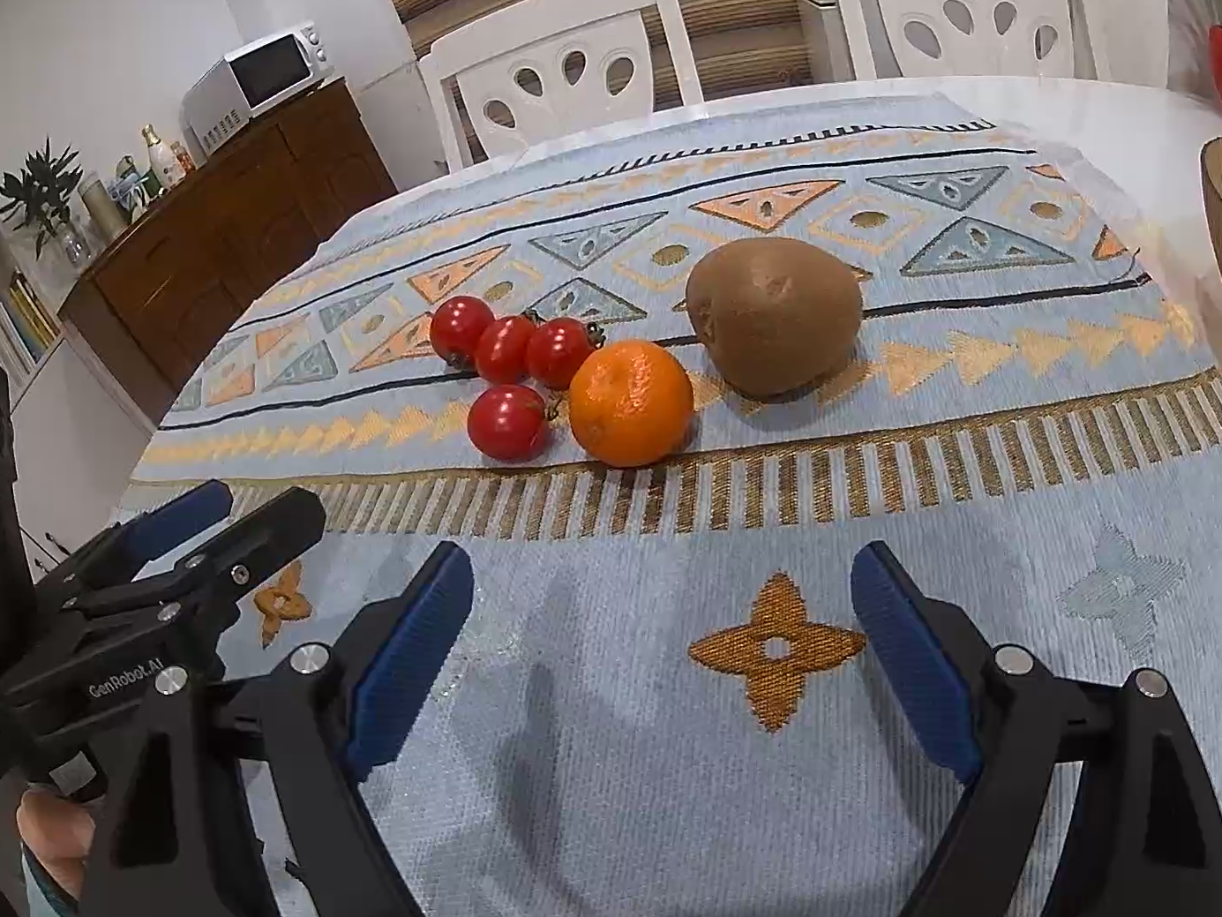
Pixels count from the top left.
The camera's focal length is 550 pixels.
bigger irl: the red cherry tomato seen at (508,429) or the kiwi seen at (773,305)? Format: JSON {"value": "kiwi"}
Relative to the red cherry tomato seen at (508,429), tell me if the microwave seen at (278,66) is right or left in the image. Format: JSON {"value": "left"}
On screen, relative to the microwave seen at (278,66), is the red cherry tomato seen at (508,429) up or down? Format: JSON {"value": "down"}
